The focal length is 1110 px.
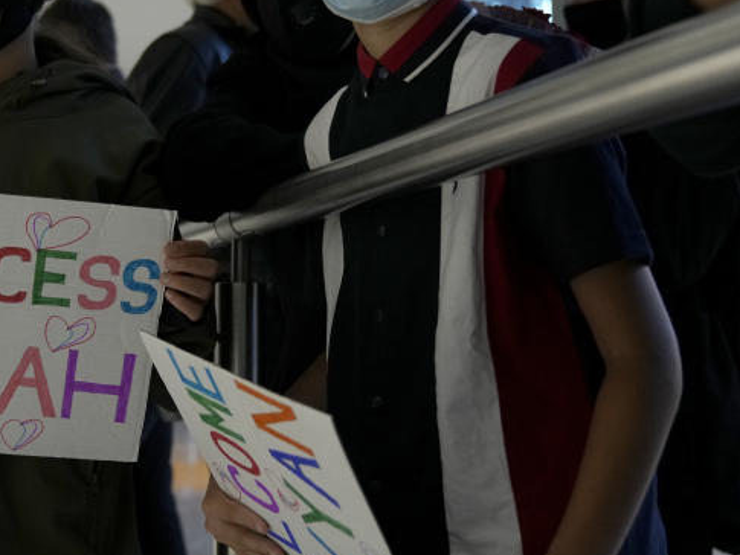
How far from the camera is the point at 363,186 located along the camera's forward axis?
856 mm

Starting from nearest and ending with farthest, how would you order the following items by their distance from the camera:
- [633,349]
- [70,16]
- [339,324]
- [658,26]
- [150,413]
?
[658,26] → [633,349] → [339,324] → [150,413] → [70,16]

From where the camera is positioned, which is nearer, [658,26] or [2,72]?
[658,26]

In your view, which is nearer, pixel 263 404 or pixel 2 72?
pixel 263 404

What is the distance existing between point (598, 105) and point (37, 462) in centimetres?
82

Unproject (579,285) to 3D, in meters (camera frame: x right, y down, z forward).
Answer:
(0.15, 0.01, 0.81)

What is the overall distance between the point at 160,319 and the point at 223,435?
1.40 ft

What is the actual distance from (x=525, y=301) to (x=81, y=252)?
46 centimetres

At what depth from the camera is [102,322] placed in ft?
3.63

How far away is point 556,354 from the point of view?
0.87 meters

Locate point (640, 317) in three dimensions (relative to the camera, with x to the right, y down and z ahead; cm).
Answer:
(19, 3, 80)

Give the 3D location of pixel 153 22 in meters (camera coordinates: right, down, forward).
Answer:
(-1.84, -2.18, 9.25)

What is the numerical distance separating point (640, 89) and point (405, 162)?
0.25 m

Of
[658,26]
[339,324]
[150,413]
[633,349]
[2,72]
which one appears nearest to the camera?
[658,26]

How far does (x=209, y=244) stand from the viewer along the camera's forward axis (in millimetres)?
1244

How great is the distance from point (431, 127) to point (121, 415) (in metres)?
0.53

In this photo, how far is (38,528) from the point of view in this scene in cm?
118

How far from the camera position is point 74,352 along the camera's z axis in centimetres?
110

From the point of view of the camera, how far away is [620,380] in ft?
2.60

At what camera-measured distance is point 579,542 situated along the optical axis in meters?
0.77

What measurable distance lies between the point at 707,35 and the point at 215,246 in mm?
802

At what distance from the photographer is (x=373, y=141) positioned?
0.99m
